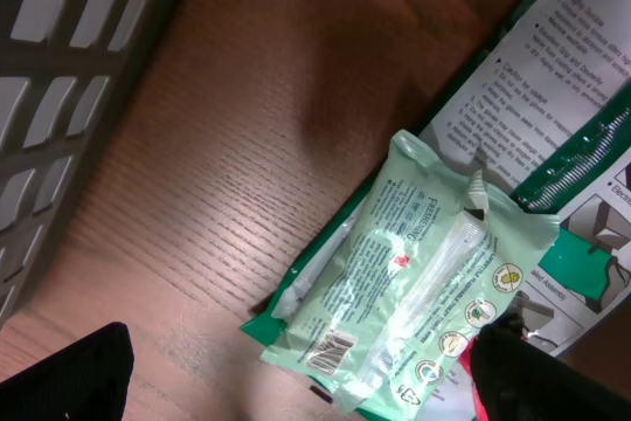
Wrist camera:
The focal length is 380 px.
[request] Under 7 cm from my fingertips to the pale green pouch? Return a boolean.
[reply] false
